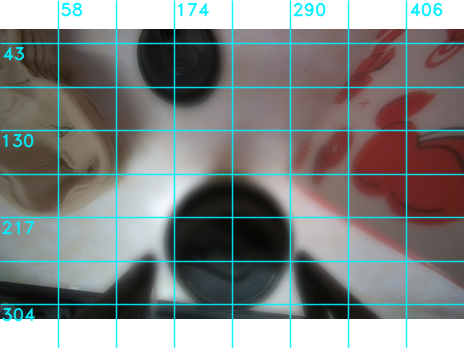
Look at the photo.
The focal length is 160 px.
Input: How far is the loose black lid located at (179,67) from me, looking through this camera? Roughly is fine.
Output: Roughly 17 cm.
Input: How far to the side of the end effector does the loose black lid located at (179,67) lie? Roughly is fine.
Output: 4 cm to the left, roughly.
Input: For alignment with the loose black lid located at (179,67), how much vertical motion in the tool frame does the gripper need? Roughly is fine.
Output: Shift 10 cm up to line up.
